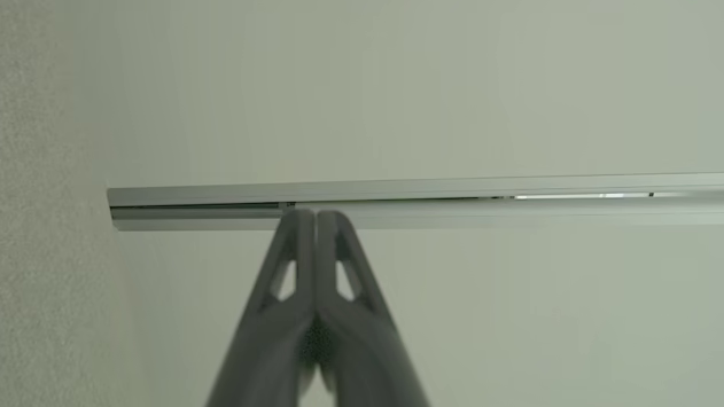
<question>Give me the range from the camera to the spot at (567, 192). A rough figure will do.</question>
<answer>76 centimeters</answer>
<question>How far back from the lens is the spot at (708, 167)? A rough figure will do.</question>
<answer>75 centimeters</answer>
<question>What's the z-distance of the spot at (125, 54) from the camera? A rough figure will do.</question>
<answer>64 centimeters</answer>
